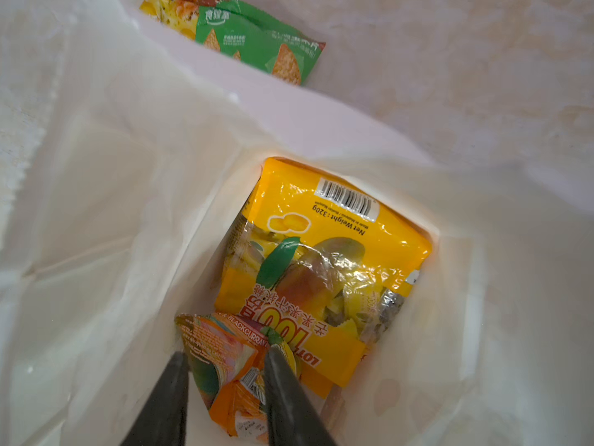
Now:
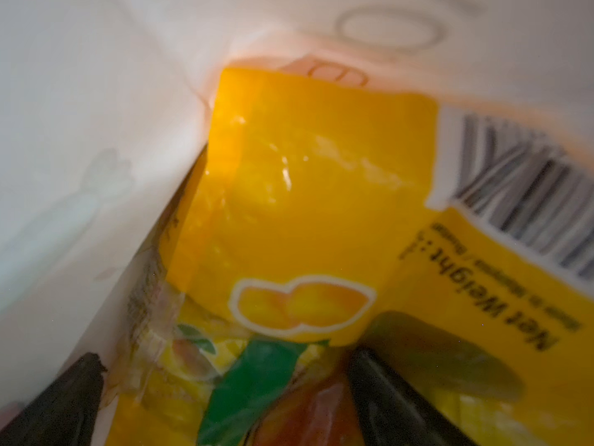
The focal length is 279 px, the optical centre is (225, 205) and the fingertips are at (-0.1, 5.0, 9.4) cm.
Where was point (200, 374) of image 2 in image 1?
[257, 259]
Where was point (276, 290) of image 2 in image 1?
[280, 218]
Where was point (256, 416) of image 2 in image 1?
[277, 280]
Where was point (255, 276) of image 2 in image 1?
[274, 214]
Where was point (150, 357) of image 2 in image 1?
[238, 253]
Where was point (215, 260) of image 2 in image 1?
[262, 210]
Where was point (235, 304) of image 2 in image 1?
[268, 224]
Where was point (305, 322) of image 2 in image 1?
[291, 228]
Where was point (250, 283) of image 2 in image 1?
[272, 217]
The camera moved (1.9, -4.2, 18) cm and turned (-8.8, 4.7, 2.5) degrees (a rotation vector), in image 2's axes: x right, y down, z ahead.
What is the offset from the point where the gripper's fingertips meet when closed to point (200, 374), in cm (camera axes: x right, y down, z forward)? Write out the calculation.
Same point in image 1: (257, 259)
Lens distortion: small
With the camera's turn undone = (257, 259) rotated by (8.8, -4.7, -2.5) degrees = (235, 214)
Disparity in y = 214 - 374 = -160 px
Pixels from centre = 214 - 205 = 9 px
Depth = (focal length * move down - pixels from centre * move ahead) / disparity = (279 * (-4.2) - 9 * 18) / (-160) = (-1171.8 - 162) / (-160) = -1333.8 / (-160) = 8.3 cm
Right of the camera: about -0.7 cm
Down from the camera: about 4.7 cm
From the fingertips = (right, down, depth) - fingertips = (-0.7, 4.7, 8.3) - (-0.1, 5.0, 9.4) = (-0.6, -0.3, -1.1) cm
If I closed now, would that point be between the fingertips? yes
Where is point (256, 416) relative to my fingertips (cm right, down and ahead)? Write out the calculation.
Same point in image 1: (277, 280)
Lens distortion: small
With the camera's turn undone = (277, 280) rotated by (8.8, -4.7, -2.5) degrees = (255, 233)
Disparity in y = 233 - 416 = -183 px
Pixels from centre = 233 - 205 = 28 px
Depth = (focal length * move down - pixels from centre * move ahead) / disparity = (279 * (-4.2) - 28 * 18) / (-183) = (-1171.8 - 504) / (-183) = -1675.8 / (-183) = 9.2 cm
Right of the camera: about 1.0 cm
Down from the camera: about 6.5 cm
From the fingertips = (right, down, depth) - fingertips = (1.0, 6.5, 9.2) - (-0.1, 5.0, 9.4) = (1.1, 1.5, -0.2) cm
If I closed now, would that point be between the fingertips? maybe
